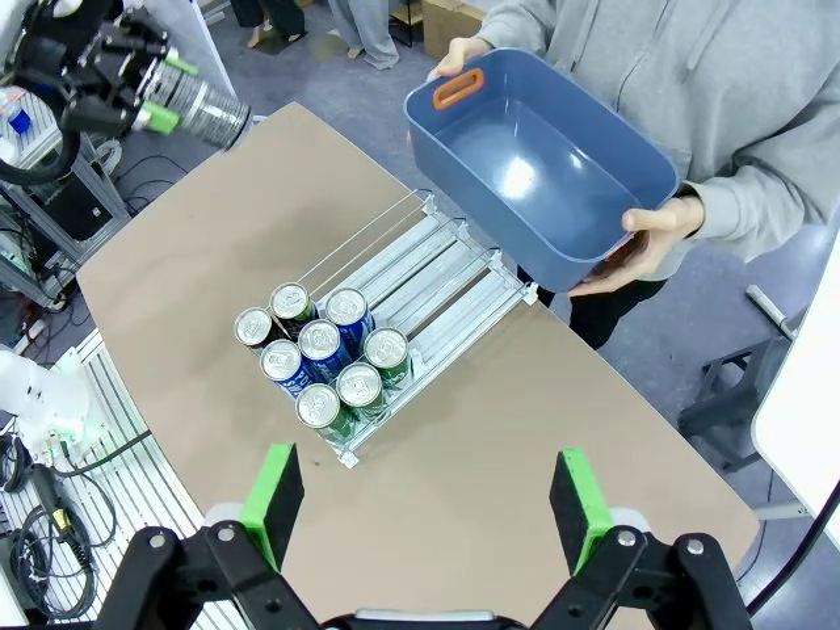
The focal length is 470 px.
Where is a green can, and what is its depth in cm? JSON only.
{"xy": [386, 344], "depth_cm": 55.0}
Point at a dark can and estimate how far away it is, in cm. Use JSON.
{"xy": [348, 311], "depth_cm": 56.7}
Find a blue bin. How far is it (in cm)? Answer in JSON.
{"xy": [544, 167], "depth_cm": 55.7}
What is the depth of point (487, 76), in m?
0.538
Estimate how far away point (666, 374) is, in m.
1.578
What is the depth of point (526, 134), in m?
0.575
